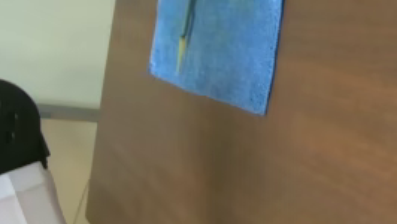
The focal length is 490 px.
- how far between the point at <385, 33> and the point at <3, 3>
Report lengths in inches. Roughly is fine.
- about 58 in
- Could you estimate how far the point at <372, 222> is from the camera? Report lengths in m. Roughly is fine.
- about 0.35 m
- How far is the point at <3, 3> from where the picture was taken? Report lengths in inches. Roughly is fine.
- about 64 in
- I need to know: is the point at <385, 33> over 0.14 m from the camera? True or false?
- true
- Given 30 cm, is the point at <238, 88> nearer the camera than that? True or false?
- false
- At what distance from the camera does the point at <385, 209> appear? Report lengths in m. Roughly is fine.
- about 0.34 m
